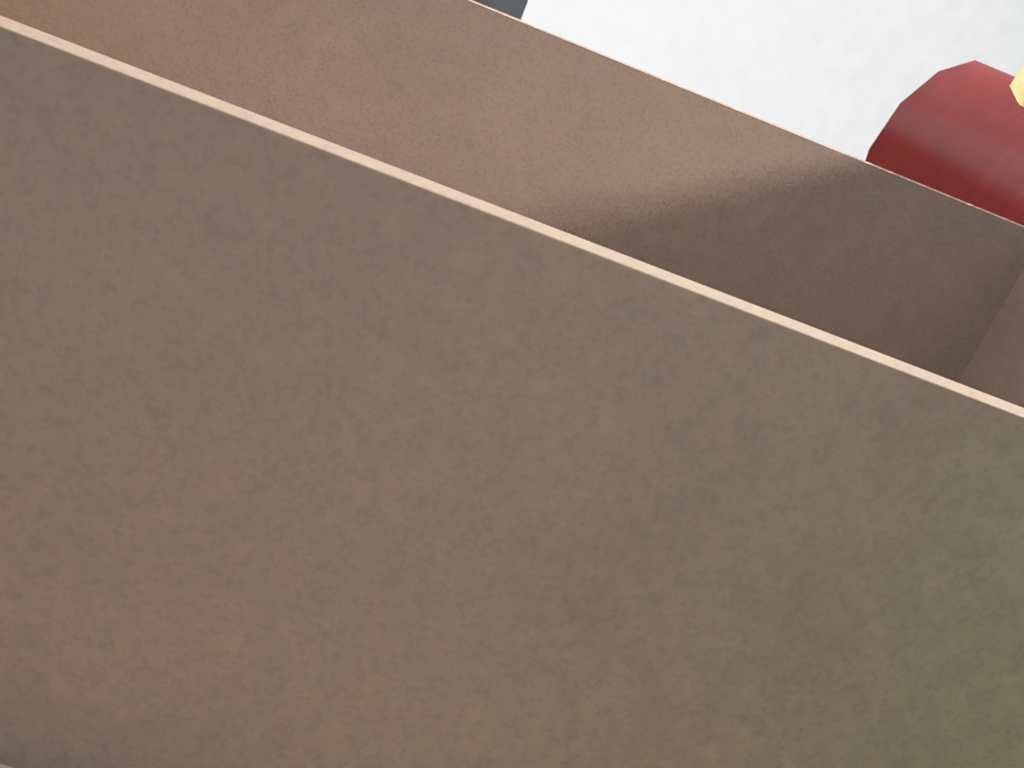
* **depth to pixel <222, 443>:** 18.3 cm.
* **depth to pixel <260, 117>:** 16.8 cm.
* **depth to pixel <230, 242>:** 17.1 cm.
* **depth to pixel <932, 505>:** 18.7 cm.
